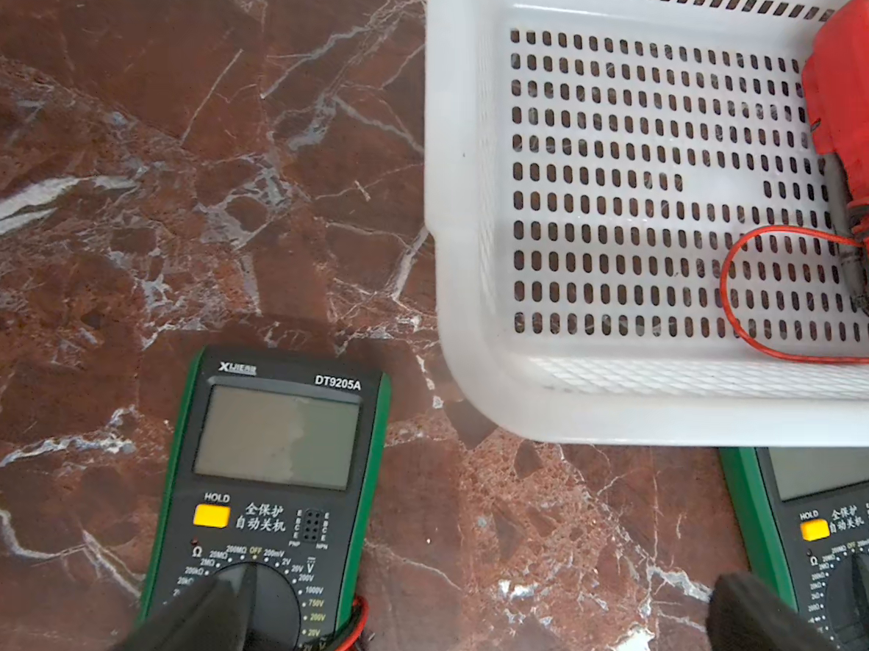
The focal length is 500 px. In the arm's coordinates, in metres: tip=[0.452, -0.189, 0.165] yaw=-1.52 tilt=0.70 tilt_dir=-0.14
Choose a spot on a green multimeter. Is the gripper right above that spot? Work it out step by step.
Green multimeter: pixel (266, 532)
Going straight down, the gripper lands at: (421, 503)
Error right in the image ≈ -0.064 m
Error up in the image ≈ -0.006 m
Image right, in the arm's axes = (cos(yaw), sin(yaw)) = (cos(-1.52), sin(-1.52)) = (0.051, -0.999)
Image up, in the arm's axes = (-sin(yaw), cos(yaw)) = (0.999, 0.051)
Move = error right × image right + error up × image up = -0.064 × (0.051, -0.999) + (-0.006) × (0.999, 0.051) = (-0.009, 0.064) m
New position = tip + move = (0.452, -0.189) + (-0.009, 0.064) = (0.443, -0.125) m
Distance to move = √((-0.009)² + 0.064²) = 0.065 m
Lined up (within 0.02 m)? 0.065 ≥ 0.02, so no
